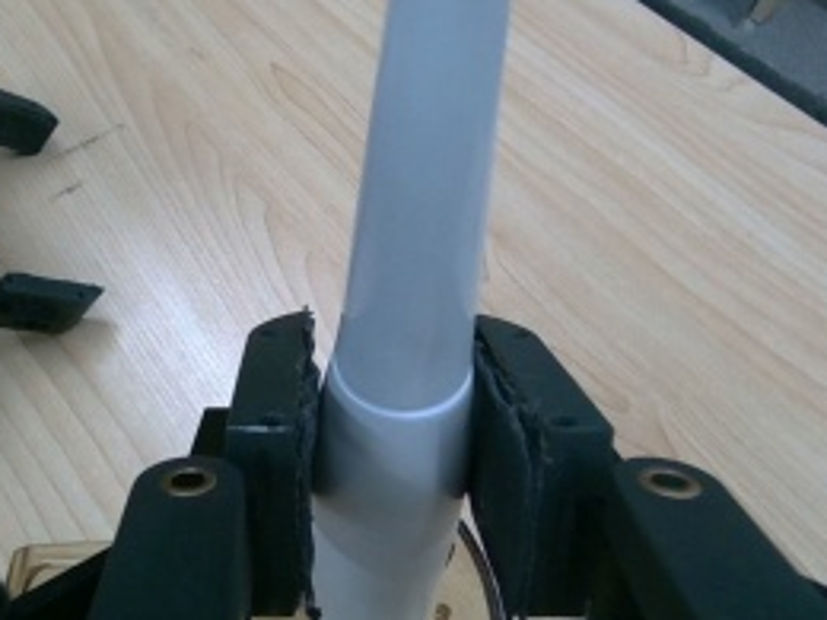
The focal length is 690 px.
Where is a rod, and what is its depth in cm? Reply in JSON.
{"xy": [430, 186], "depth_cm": 7.6}
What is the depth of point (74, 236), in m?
0.296
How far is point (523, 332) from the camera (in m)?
0.100
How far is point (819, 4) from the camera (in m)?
1.237
